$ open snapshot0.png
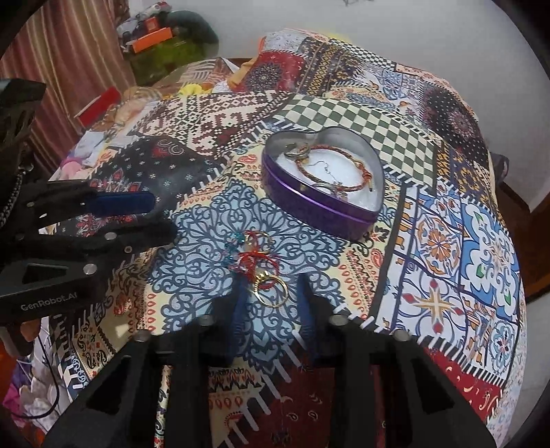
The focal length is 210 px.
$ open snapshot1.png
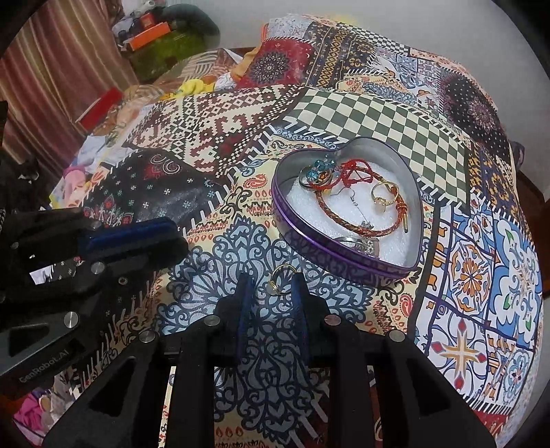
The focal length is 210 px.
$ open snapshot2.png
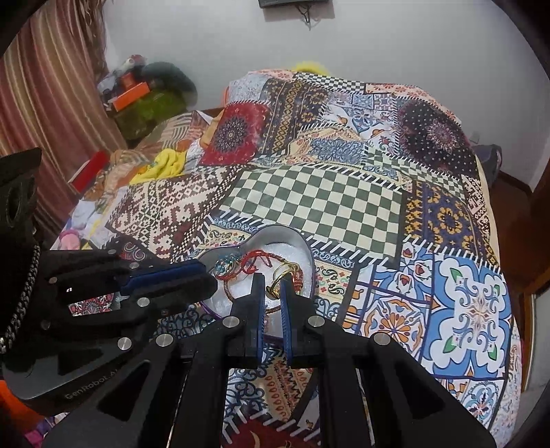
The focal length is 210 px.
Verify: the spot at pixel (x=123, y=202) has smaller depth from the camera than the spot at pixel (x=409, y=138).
yes
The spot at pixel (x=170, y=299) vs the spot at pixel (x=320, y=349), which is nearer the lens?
spot at pixel (x=320, y=349)
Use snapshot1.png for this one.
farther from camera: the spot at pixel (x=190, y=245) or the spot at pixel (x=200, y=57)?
spot at pixel (x=200, y=57)
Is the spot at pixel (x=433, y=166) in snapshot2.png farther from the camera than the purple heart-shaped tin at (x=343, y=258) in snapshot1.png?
yes
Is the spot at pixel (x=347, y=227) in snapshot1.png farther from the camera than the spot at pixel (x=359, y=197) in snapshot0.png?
no
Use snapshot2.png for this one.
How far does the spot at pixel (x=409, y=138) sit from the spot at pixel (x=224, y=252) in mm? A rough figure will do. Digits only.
509
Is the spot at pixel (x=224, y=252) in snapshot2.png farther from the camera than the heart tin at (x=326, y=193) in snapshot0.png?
yes
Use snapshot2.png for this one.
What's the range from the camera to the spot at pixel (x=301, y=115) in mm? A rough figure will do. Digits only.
473
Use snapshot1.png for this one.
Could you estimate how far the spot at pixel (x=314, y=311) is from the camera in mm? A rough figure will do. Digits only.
85
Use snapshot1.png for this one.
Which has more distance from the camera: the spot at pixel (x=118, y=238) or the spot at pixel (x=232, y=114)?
spot at pixel (x=232, y=114)
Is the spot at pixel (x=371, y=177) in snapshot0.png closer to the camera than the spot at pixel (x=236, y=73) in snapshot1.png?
yes
